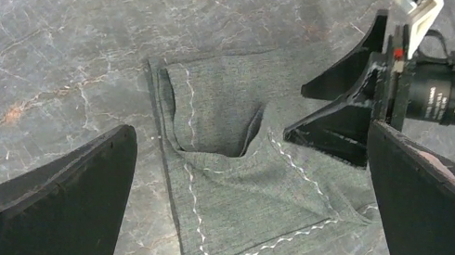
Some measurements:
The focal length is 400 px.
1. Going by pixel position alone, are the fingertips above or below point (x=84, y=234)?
above
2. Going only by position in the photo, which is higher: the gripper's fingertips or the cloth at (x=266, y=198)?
the gripper's fingertips
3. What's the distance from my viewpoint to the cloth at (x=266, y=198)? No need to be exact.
46 cm
